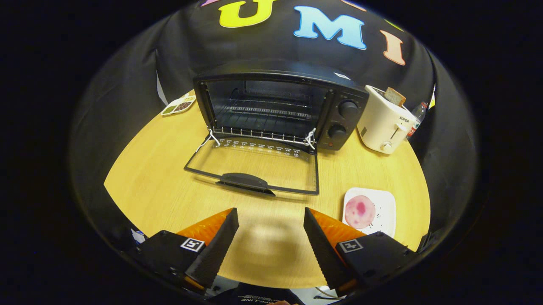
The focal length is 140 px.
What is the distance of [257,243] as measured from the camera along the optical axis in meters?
0.178

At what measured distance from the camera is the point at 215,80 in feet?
0.623

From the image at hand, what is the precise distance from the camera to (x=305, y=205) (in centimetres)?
23.8

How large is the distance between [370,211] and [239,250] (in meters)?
0.268

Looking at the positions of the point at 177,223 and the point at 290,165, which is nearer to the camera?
the point at 177,223

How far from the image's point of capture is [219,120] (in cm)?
30.3

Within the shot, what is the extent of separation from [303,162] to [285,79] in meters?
0.210

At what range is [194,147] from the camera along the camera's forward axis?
1.095 feet

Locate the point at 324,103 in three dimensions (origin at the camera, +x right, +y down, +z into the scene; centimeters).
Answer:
(8.8, -10.5, 22.0)

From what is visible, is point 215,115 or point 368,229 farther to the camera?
point 215,115

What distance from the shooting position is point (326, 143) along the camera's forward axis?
29.0cm

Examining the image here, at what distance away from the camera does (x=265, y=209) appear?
0.231 metres

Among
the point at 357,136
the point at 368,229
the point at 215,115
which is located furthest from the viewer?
the point at 357,136

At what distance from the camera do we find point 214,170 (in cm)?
28.7

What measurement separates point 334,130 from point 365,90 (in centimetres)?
11.5

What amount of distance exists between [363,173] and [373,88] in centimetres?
33.9

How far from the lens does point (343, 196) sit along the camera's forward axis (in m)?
0.250

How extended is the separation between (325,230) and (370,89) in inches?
16.85

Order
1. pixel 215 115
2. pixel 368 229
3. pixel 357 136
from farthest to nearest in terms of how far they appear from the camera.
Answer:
1. pixel 357 136
2. pixel 215 115
3. pixel 368 229

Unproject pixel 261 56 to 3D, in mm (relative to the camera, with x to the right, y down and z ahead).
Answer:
(-68, -529, 478)

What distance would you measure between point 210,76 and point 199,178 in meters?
0.245

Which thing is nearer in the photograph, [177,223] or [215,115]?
[177,223]

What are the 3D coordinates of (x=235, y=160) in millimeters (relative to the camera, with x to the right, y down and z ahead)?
(-93, 16, 310)
